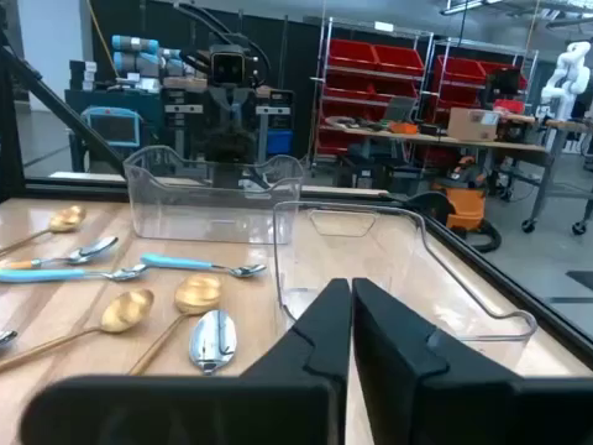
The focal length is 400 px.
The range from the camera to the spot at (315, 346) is 6.7 cm.
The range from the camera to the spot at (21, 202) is 66.1 cm.
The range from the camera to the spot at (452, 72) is 410.3 cm.
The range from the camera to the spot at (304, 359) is 6.3 cm.
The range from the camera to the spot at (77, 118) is 63.6 cm.
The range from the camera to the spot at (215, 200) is 55.8 cm.
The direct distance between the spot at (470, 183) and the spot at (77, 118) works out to 298.4 cm.
